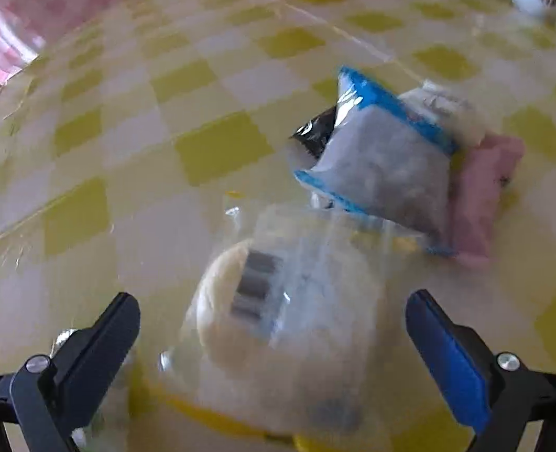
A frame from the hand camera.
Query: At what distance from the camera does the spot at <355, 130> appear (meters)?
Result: approx. 0.131 meters
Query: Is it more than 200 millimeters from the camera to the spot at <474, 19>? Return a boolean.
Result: true
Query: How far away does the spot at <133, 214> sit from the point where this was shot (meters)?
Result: approx. 0.183 meters
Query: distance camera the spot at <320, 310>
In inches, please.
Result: approx. 3.8 inches
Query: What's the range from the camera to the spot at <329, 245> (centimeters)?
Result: approx. 10.6 centimeters
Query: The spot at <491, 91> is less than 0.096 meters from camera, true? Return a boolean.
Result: false
